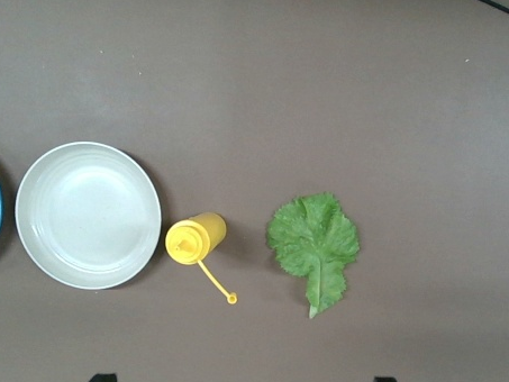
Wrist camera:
What's the z-distance of the yellow squeeze bottle from the camera? Round it.

It's 18 in away.

The green lettuce leaf — depth? Round it.

About 23 in from the camera.

Is the width of the green lettuce leaf above 7 in? Answer yes or no.

No

